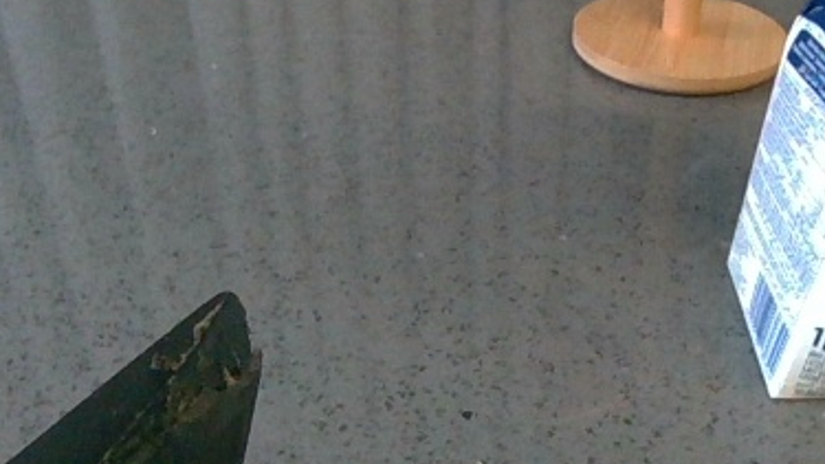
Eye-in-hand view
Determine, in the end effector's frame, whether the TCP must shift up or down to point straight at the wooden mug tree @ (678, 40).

Down

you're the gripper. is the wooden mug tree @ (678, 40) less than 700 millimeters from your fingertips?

Yes

